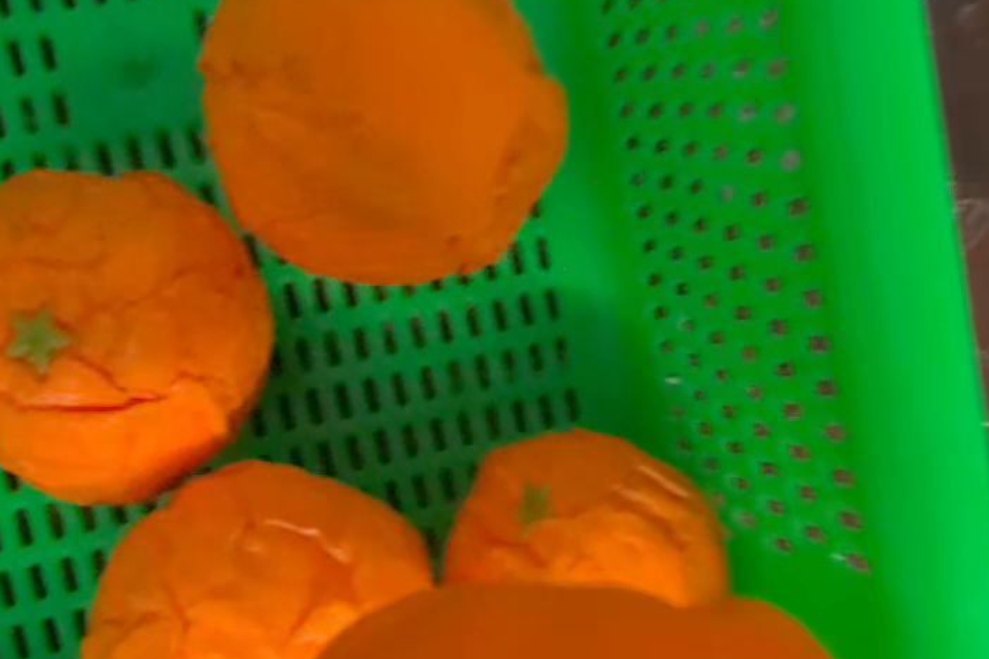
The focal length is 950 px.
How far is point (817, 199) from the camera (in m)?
0.150
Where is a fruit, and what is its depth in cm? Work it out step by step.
Position in the image: (386, 111)
Edges: (225, 188), (527, 27)
Size in the image = √((527 − 225)² + (188 − 27)²) = 342 px
Physical size ≈ 6.1 cm
Depth = focal length × physical size ÷ size in the image = 950 × 6.1 ÷ 342 = 16.9 cm
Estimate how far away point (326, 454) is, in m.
0.223
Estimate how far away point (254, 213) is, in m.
0.176
